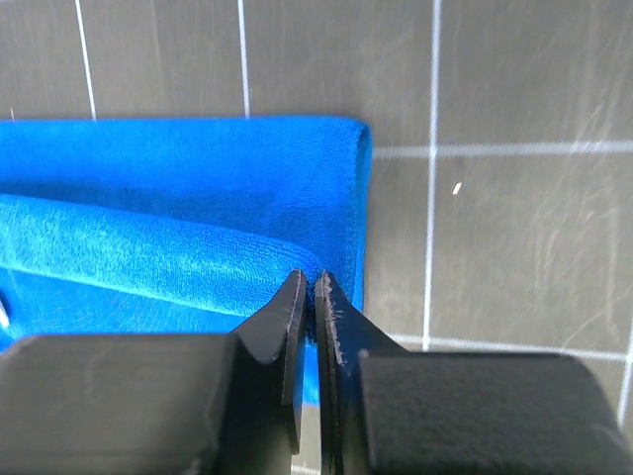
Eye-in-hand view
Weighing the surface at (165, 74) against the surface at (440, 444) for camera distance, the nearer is the surface at (440, 444).
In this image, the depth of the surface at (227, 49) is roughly 21.9cm.
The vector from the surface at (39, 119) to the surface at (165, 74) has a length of 10.5cm.
